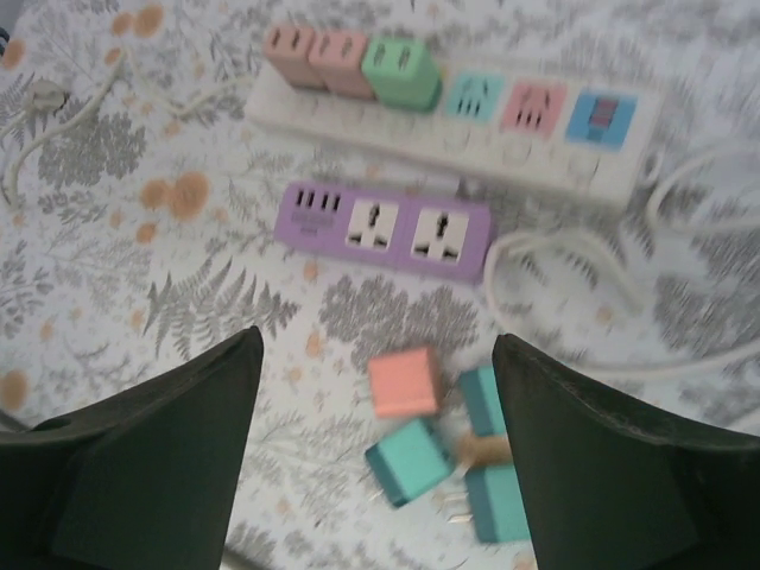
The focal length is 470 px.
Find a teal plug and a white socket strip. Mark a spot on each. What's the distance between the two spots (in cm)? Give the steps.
Teal plug: pixel (399, 68), depth ≈ 28.9 cm
White socket strip: pixel (558, 135), depth ≈ 29.4 cm
Offset across the image ≈ 10.9 cm
Depth offset = 29.4 - 28.9 = 0.5 cm
Straight-line distance = sqrt(offset across the image^2 + depth offset^2) = sqrt(10.9^2 + 0.5^2) = 10.9 cm
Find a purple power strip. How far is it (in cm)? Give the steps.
Location: (420, 234)
Edge pixels: (377, 264), (390, 191)
Span in pixels = sqrt((390 - 377)^2 + (264 - 191)^2) = 74 px
Physical span ≈ 5.2 cm
Depth = focal length * physical span / span in pixels = 470 * 5.2 / 74 = 33.0 cm
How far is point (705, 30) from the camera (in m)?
0.304
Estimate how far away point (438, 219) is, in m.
0.310
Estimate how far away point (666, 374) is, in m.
0.273
